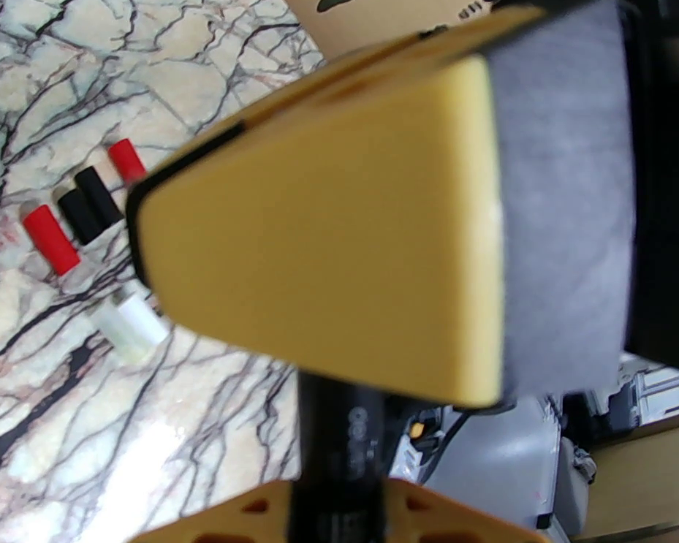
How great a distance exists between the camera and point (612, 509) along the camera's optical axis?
8.272 ft

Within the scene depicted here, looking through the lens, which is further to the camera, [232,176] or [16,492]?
[16,492]

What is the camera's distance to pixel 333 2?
55.2 centimetres

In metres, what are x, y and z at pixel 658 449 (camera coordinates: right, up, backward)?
(2.150, -1.219, -2.559)

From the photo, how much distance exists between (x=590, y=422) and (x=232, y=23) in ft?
9.992

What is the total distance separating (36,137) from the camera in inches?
9.33

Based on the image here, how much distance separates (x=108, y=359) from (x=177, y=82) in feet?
0.716

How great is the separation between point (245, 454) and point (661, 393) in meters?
4.035

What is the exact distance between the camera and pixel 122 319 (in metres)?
0.247

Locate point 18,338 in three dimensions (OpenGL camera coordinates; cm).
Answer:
(-16.1, -3.5, -20.3)

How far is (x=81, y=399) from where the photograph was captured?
0.222 metres

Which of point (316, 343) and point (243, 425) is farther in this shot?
point (243, 425)

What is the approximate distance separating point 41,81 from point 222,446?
0.258 metres

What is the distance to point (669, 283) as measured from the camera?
70 millimetres

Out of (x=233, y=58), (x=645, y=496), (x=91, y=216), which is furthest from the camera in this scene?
(x=645, y=496)

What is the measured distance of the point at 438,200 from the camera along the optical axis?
41mm

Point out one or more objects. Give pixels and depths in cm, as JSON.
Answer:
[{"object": "white cap", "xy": [131, 324], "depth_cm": 25.0}, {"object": "black pen", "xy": [336, 452], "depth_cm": 7.6}]

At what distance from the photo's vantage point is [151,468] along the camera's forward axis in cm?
24.1
